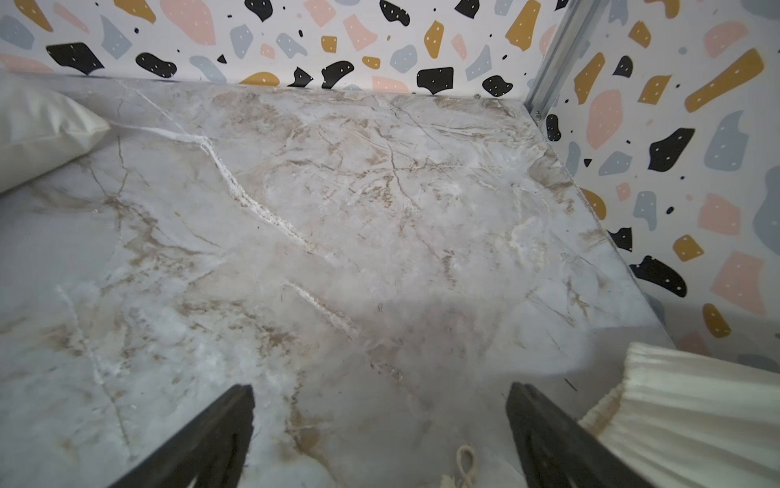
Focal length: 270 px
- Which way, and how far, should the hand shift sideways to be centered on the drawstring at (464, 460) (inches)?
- Right 1.8 in.
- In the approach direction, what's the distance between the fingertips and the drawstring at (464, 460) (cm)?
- 2.6 cm.
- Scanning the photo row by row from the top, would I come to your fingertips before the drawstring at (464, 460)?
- Yes.
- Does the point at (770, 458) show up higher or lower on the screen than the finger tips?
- Lower.
